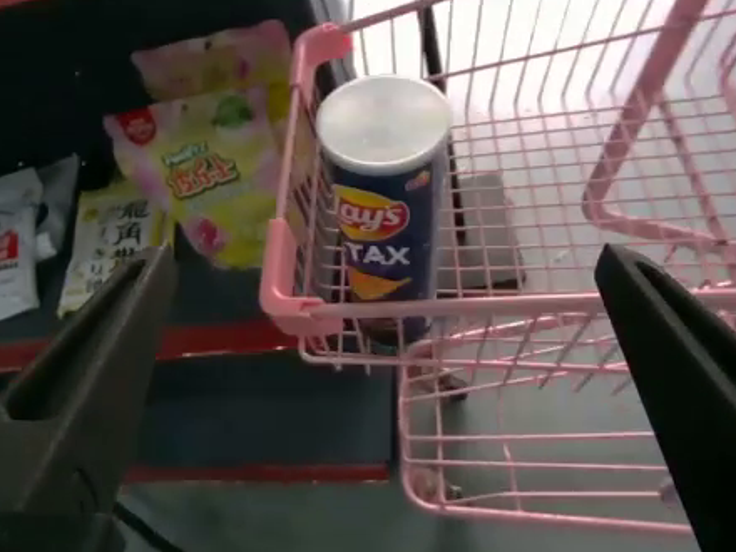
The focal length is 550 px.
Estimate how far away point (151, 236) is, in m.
0.68
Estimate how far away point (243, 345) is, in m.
0.62
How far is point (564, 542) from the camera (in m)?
0.83
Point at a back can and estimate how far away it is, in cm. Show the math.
Location: (385, 112)
Opposite edges: (333, 189), (442, 189)
Apparent span = 442 - 333 = 109 px
True span: about 5.8 cm
Depth = focal length * true span / apparent span = 550 * 5.8 / 109 = 29.3 cm
